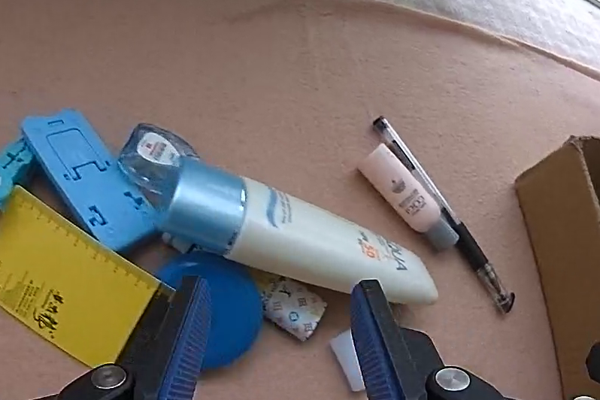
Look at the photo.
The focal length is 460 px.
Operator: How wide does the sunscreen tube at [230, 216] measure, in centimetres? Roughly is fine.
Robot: about 3 cm
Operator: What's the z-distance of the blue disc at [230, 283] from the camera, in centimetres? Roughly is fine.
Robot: about 19 cm
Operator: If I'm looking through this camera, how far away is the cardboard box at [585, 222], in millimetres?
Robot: about 247 mm
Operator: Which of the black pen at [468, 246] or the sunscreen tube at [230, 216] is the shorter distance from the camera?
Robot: the sunscreen tube
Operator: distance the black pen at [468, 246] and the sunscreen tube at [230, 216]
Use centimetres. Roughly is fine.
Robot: about 16 cm
